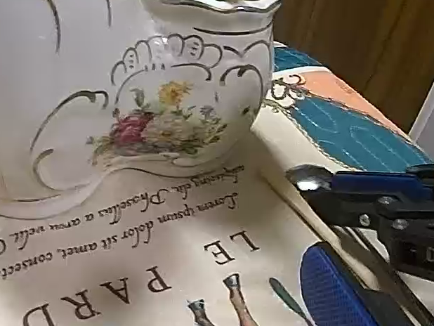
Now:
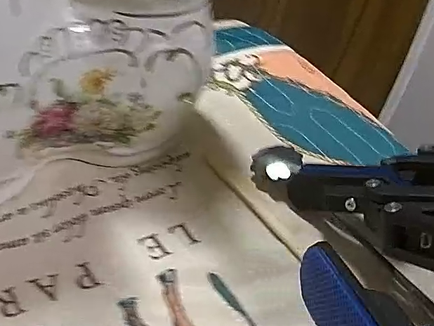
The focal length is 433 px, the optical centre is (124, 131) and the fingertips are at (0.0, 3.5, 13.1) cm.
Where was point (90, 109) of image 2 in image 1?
[164, 120]
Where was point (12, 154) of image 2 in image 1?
[88, 160]
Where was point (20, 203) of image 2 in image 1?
[87, 209]
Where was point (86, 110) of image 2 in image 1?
[160, 121]
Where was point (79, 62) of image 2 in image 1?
[159, 74]
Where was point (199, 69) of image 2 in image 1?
[262, 86]
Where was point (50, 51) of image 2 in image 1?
[134, 62]
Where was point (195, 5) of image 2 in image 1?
[264, 25]
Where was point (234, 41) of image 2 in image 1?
[277, 60]
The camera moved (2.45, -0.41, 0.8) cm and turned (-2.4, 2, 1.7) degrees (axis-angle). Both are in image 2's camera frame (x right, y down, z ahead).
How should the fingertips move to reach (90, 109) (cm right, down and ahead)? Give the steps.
Same point in image 1: (164, 120)
Lens distortion: small
Corrected for the turn = (164, 120) rotated by (2.4, -2, -1.7) degrees = (148, 101)
Shift in x = 148 − 90 = 58 px
Pixels from centre = 148 − 124 = 24 px
Depth = (focal length × move right − pixels from centre × move ahead) ÷ shift = (433 × 2.45 − 24 × 0.8) ÷ 58 = (1060.85 − 19.2) ÷ 58 = 1041.65 ÷ 58 = 18.0 cm
Right of the camera = (x − centre x) × depth ÷ focal length = (90 − 124) × 18.0 ÷ 433 = -1.4 cm
Down from the camera = (y − centre y) × depth ÷ focal length = (109 − 131) × 18.0 ÷ 433 = -0.9 cm
Offset = (right, down, depth) − fingertips = (-1.4, -0.9, 18.0) − (0.0, 3.5, 13.1) = (-1.4, -4.4, 4.9) cm
Between the fingers? no
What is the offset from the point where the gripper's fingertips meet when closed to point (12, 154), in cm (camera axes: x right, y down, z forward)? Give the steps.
Same point in image 1: (88, 160)
Lens distortion: small
Corrected for the turn = (88, 160) rotated by (2.4, -2, -1.7) degrees = (73, 143)
Shift in x = 73 − 12 = 61 px
Pixels from centre = 73 − 124 = -51 px
Depth = (focal length × move right − pixels from centre × move ahead) ÷ shift = (433 × 2.45 − (-51) × 0.8) ÷ 61 = (1060.85 − (-40.8)) ÷ 61 = 1101.65 ÷ 61 = 18.1 cm
Right of the camera = (x − centre x) × depth ÷ focal length = (12 − 124) × 18.1 ÷ 433 = -4.7 cm
Down from the camera = (y − centre y) × depth ÷ focal length = (154 − 131) × 18.1 ÷ 433 = 1.0 cm
Offset = (right, down, depth) − fingertips = (-4.7, 1.0, 18.1) − (0.0, 3.5, 13.1) = (-4.7, -2.5, 5.0) cm
Between the fingers? no
